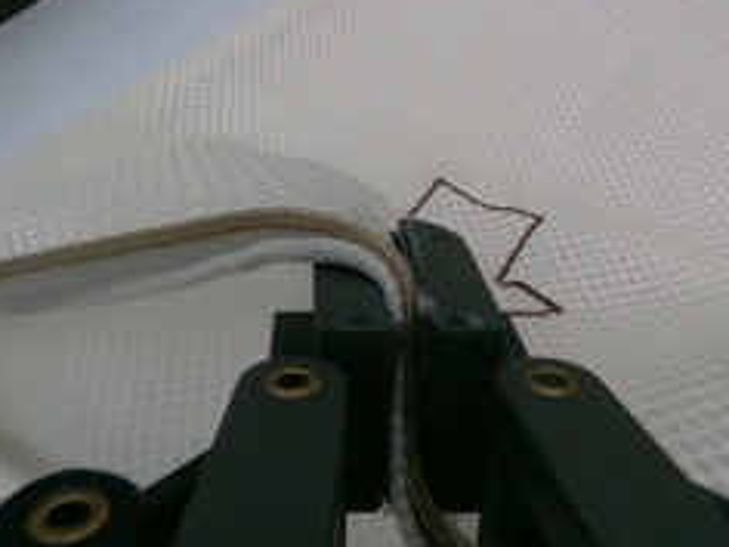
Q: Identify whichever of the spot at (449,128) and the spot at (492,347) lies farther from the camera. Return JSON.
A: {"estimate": "spot at (449,128)"}
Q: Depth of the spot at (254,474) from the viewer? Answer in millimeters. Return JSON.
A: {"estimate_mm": 60}
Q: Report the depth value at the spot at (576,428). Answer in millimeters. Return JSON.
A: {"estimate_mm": 67}
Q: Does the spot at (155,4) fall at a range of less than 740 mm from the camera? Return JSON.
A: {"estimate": true}
